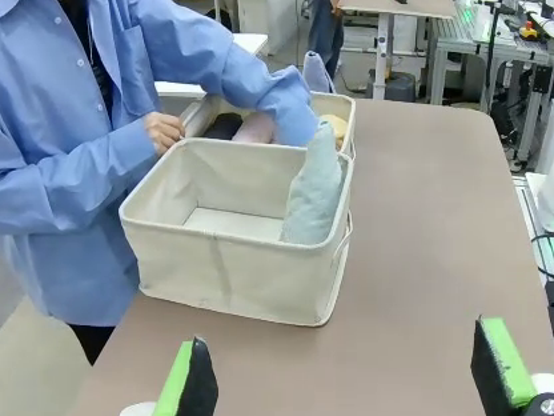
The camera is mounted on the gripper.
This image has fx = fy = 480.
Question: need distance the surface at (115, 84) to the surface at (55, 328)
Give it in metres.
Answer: 1.358 metres

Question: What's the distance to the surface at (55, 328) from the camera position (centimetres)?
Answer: 172.0 centimetres

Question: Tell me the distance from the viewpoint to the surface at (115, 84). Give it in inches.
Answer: 27.9 inches

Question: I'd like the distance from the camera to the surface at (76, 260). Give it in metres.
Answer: 0.723 metres

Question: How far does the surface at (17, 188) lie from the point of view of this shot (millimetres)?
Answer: 560 millimetres

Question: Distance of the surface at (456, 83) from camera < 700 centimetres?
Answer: Yes

